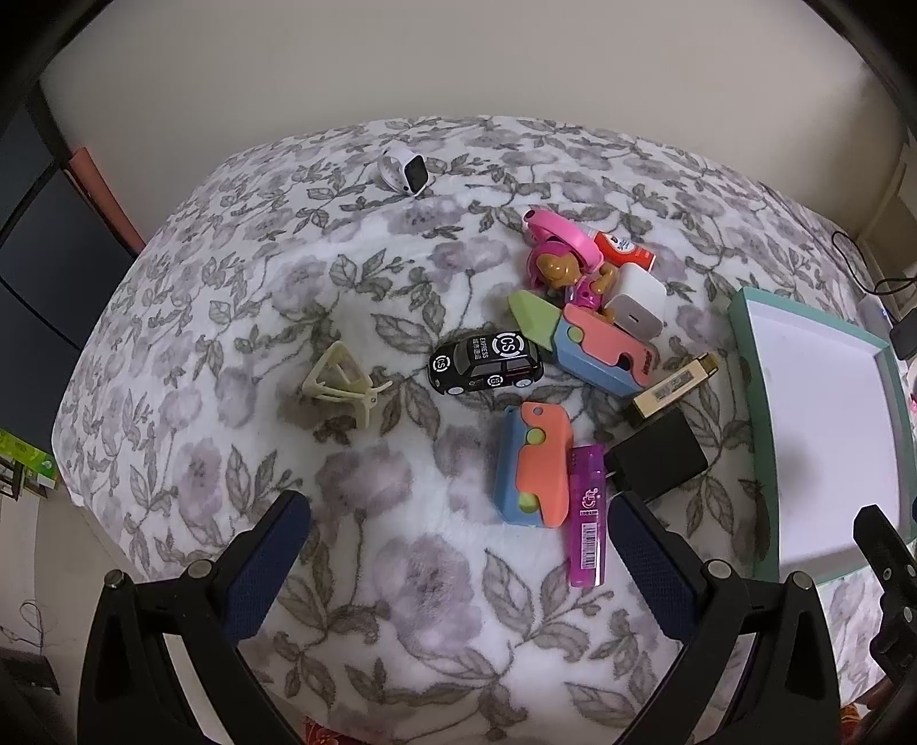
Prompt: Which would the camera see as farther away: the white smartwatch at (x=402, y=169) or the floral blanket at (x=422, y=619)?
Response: the white smartwatch

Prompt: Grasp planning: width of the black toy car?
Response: 34 mm

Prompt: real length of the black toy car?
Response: 71 mm

